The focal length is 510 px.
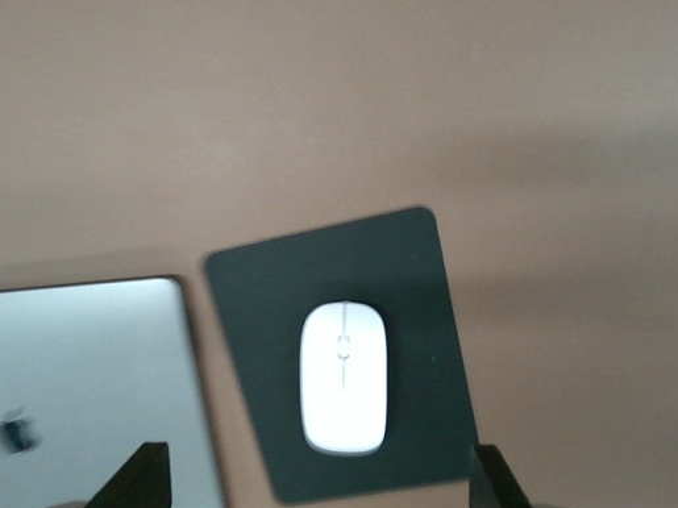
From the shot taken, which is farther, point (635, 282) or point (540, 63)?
point (635, 282)

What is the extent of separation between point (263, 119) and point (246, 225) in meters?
0.070

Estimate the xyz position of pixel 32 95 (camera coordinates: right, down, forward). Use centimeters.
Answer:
(-20.1, -10.4, 34.2)

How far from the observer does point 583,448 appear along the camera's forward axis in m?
0.357

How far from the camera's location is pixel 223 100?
13.06 inches

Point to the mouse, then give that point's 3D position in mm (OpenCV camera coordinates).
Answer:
(344, 395), at (4, 96, 342)

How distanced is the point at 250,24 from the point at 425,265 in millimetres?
187

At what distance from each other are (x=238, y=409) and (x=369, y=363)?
111mm

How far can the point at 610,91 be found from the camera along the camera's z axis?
310 mm

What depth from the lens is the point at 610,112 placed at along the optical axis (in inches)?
12.29

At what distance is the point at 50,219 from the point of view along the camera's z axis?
358 mm

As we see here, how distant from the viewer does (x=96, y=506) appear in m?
0.115

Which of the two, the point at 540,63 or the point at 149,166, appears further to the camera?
the point at 149,166

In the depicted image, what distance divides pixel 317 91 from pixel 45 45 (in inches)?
6.99

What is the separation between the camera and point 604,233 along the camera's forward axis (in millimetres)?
327

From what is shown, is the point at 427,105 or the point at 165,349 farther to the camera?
the point at 165,349

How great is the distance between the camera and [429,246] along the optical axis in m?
0.337

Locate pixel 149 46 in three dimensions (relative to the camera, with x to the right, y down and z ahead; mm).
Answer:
(-119, -130, 329)
